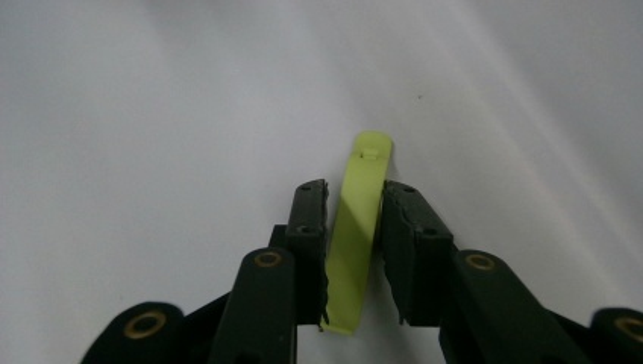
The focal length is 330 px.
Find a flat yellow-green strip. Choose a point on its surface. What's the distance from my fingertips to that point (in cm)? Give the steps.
Where the fingertips would meet: at (347, 201), depth ≈ 11.2 cm
Flat yellow-green strip: at (358, 220), depth ≈ 8.9 cm
Forward = object depth - fingertip depth = 8.9 - 11.2 = -2.3 cm
Right of the fingertips ≈ 0.1 cm
Down from the fingertips ≈ 0.4 cm
Distance = sqrt(forward^2 + right^2 + down^2) = sqrt((-2.3)^2 + 0.1^2 + 0.4^2) = 2.3 cm
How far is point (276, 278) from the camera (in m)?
0.06
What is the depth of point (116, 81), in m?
0.14
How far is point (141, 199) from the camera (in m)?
0.12
